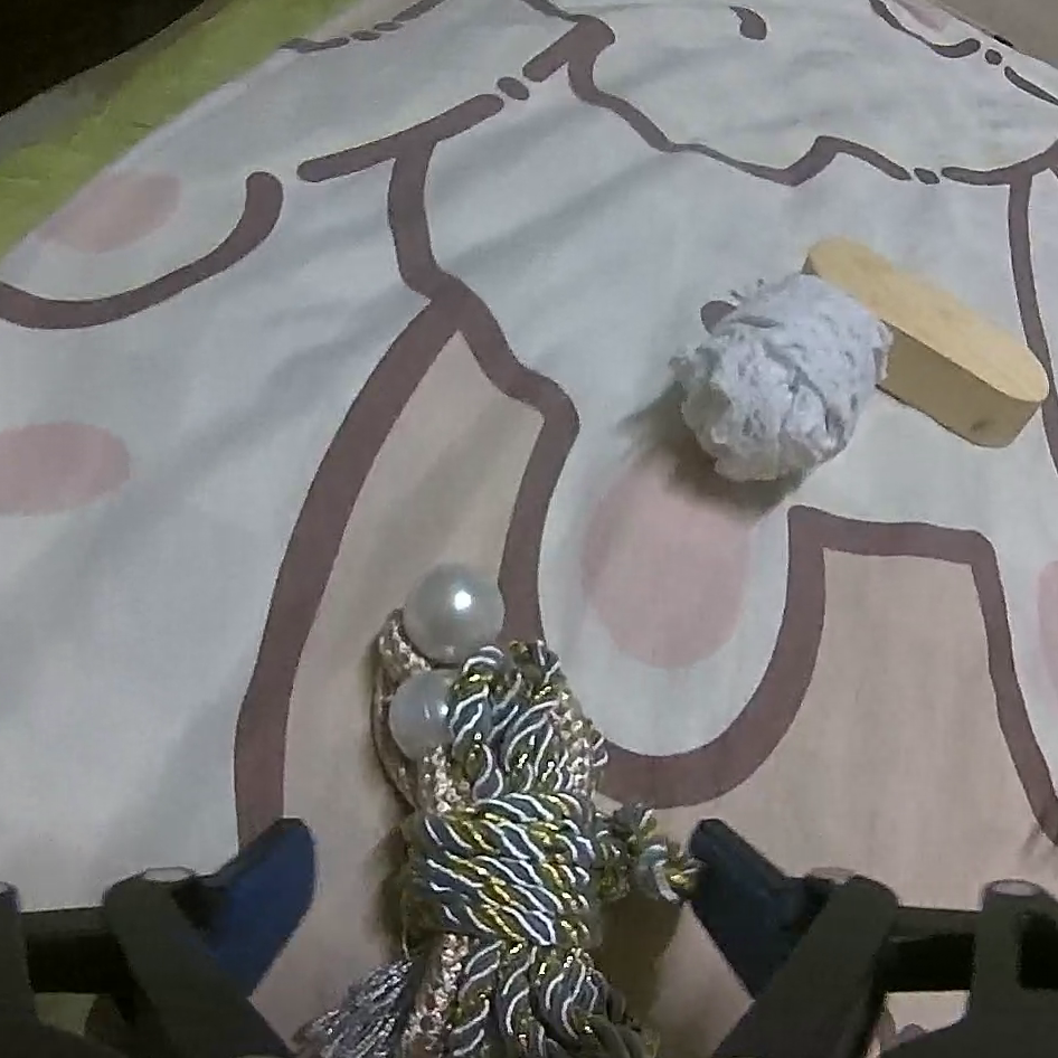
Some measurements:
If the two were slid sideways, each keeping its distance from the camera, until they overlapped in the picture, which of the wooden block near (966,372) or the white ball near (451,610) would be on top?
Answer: The white ball.
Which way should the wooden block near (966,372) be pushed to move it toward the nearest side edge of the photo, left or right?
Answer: Right.
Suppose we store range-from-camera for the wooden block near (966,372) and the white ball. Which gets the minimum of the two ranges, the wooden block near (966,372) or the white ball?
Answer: The white ball.
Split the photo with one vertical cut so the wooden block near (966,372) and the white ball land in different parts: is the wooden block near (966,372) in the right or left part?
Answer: Right.
